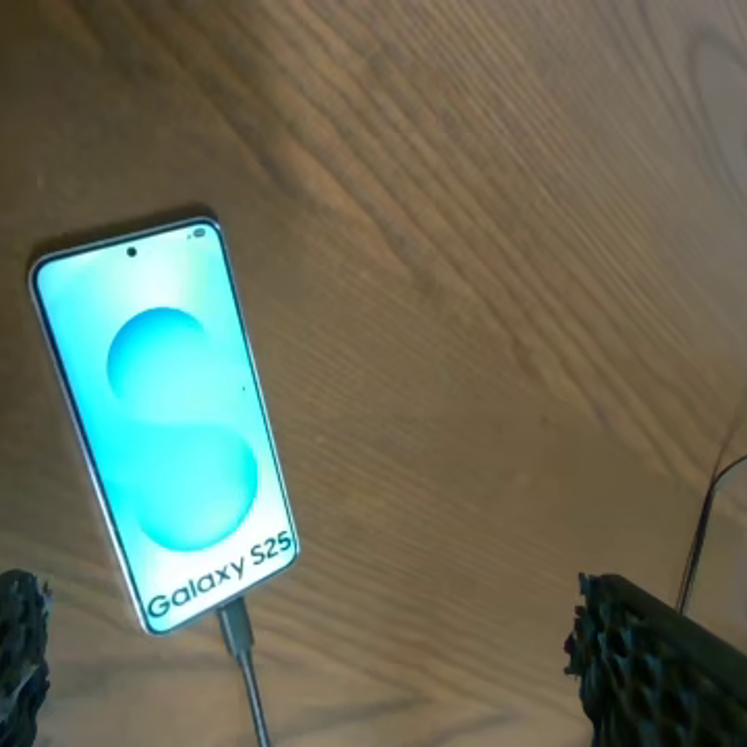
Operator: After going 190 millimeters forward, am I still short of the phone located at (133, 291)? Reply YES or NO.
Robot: NO.
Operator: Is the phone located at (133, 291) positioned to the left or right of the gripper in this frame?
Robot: left
